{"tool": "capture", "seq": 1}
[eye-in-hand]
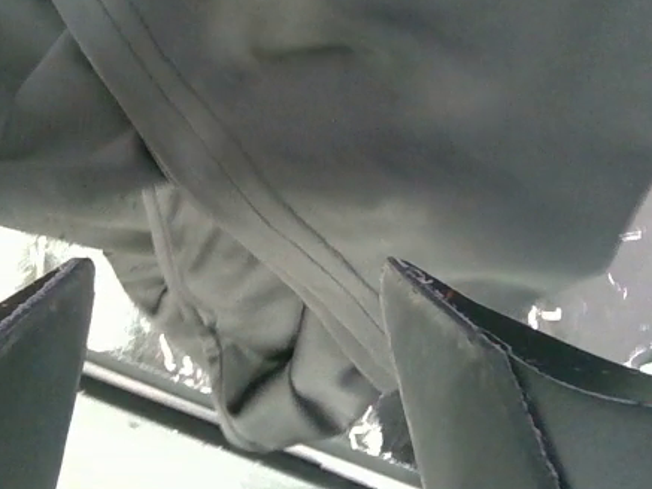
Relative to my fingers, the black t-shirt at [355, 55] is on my right.
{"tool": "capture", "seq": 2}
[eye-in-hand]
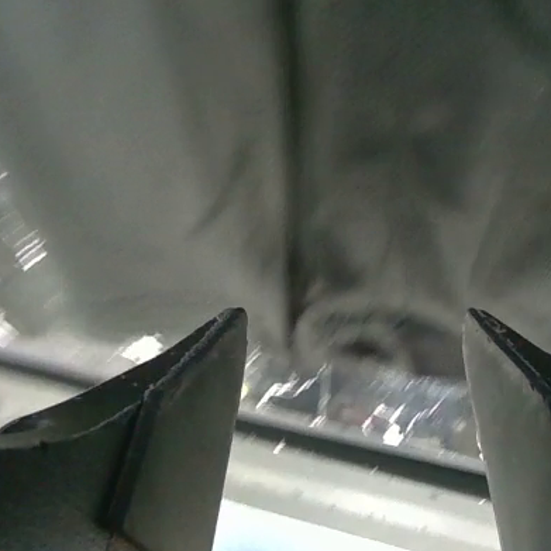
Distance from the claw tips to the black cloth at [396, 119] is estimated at 6 centimetres.
